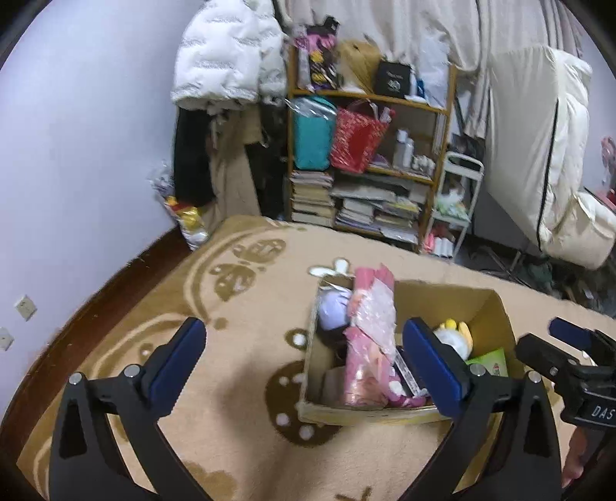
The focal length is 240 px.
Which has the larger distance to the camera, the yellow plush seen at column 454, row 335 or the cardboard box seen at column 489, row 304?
My answer is the cardboard box.
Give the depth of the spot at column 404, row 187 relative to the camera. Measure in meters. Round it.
Estimated at 1.05 meters.
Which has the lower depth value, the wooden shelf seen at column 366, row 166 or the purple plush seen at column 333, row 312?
The purple plush is nearer the lens.
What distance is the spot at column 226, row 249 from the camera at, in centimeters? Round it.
I'd estimate 51 centimeters.
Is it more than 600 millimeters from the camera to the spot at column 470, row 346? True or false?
False.
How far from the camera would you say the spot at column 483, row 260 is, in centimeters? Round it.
I'd estimate 108 centimeters.
